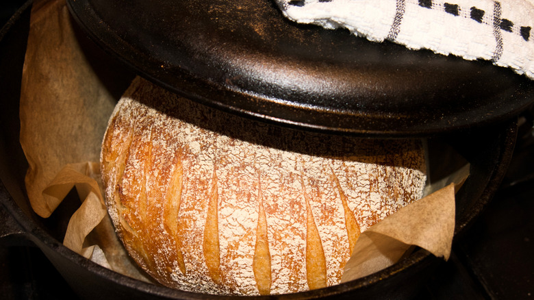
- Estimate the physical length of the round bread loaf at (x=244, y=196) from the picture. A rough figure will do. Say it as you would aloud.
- Eight inches
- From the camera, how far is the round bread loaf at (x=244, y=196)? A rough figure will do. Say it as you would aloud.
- Sixteen inches
